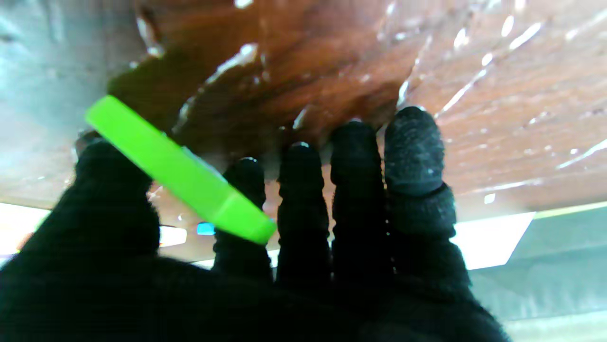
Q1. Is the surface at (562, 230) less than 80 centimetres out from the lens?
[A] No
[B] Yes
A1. B

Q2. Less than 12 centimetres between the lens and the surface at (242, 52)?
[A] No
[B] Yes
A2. B

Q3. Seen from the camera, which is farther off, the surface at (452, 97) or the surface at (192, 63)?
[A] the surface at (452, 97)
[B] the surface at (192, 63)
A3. A

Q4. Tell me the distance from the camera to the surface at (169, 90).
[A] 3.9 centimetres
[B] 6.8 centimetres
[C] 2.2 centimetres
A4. B

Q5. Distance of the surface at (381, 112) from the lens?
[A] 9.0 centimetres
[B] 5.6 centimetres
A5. A

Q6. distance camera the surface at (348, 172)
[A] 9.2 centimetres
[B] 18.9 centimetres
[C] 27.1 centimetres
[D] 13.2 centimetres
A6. A

